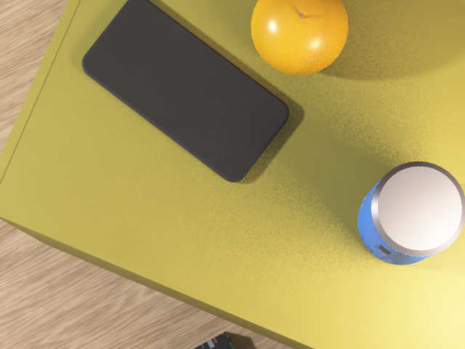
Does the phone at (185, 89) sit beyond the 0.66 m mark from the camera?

Yes

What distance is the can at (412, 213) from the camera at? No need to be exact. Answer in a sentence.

The depth is 1.1 m.

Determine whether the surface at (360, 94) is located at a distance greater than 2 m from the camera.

No

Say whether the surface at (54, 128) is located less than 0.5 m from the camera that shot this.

No

